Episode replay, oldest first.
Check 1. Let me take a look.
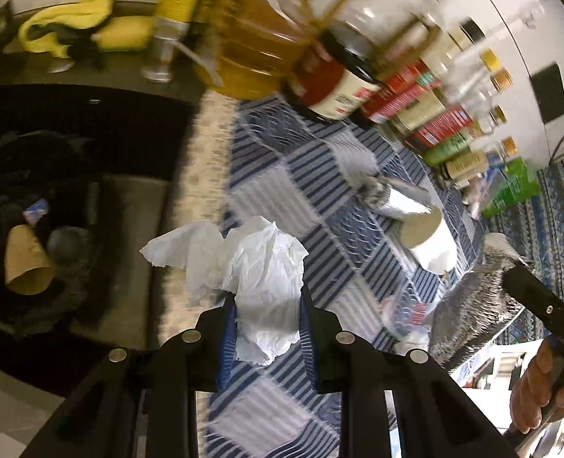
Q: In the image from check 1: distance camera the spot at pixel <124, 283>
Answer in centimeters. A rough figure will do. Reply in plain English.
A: About 20 centimeters.
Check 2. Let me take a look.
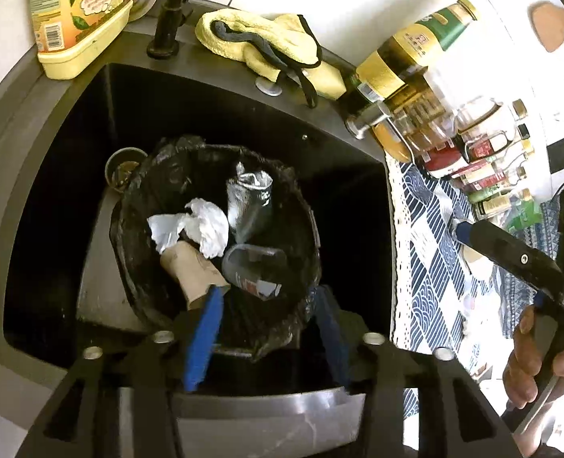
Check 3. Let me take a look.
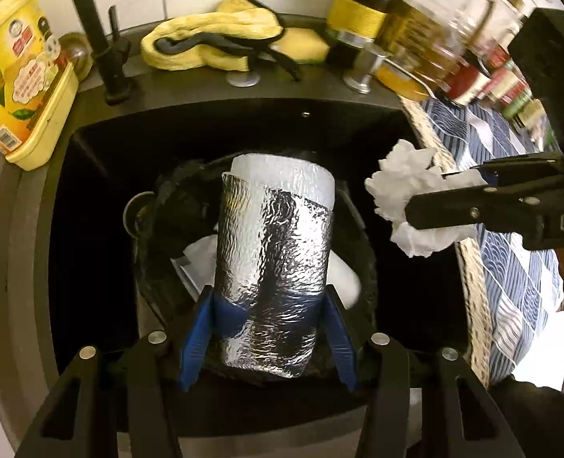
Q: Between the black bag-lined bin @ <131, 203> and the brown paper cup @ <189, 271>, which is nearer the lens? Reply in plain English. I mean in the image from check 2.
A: The black bag-lined bin is the nearer one.
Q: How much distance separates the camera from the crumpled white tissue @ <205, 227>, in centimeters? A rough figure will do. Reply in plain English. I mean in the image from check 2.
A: I'd estimate 30 centimeters.
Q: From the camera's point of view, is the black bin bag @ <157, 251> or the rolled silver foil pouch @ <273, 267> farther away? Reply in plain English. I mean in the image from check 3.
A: It would be the black bin bag.
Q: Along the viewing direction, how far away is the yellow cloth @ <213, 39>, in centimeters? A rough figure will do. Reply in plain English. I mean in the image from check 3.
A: Roughly 20 centimeters from the viewpoint.
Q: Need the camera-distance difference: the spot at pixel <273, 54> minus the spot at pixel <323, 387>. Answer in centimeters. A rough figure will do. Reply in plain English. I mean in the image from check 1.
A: 13 centimeters behind.
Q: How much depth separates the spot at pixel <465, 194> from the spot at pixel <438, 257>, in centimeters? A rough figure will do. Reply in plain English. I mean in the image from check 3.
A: Roughly 14 centimeters.
